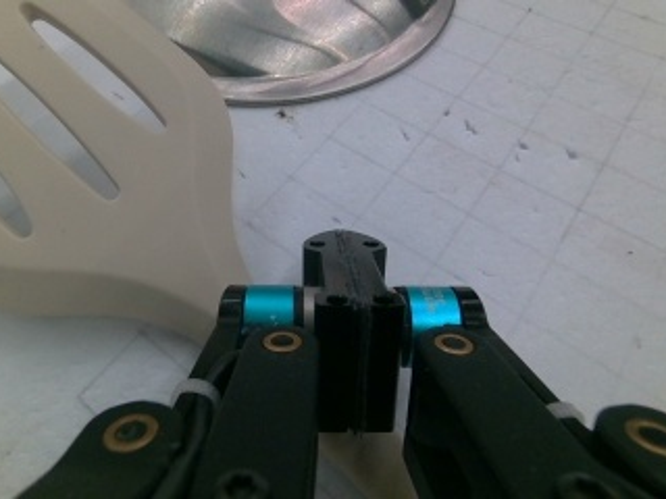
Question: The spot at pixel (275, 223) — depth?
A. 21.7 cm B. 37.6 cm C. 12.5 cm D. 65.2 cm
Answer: C

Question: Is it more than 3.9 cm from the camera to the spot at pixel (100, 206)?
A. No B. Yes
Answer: B

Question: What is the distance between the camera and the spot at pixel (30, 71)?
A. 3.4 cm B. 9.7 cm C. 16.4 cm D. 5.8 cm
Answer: B

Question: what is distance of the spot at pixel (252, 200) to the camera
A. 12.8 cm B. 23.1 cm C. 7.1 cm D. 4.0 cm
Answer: A

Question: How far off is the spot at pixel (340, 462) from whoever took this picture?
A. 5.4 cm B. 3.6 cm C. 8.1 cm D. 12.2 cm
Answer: C

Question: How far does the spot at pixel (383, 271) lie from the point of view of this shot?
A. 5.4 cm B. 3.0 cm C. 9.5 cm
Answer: C

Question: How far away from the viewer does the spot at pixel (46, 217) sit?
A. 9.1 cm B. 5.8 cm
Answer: A

